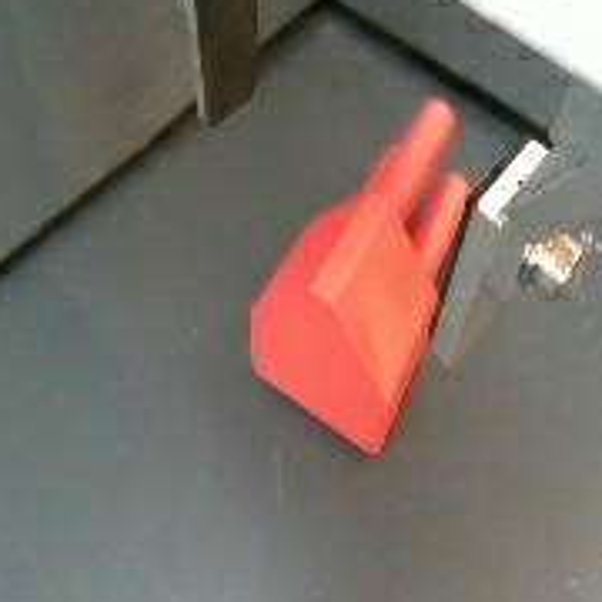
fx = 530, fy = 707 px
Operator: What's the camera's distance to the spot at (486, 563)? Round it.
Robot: 17cm
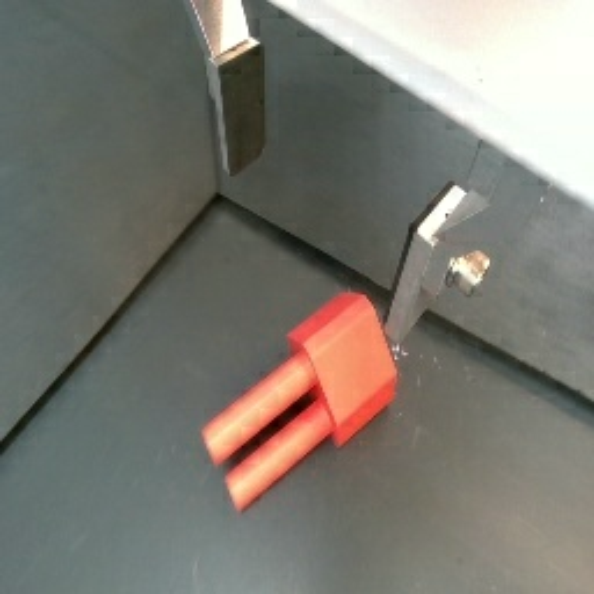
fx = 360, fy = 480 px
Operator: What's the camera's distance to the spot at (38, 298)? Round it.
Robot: 23cm
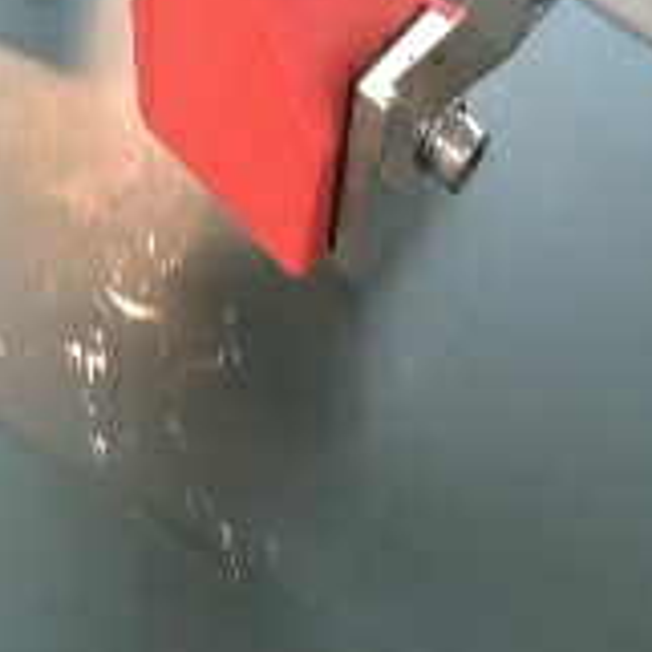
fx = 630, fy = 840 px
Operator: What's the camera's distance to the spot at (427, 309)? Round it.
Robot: 17cm
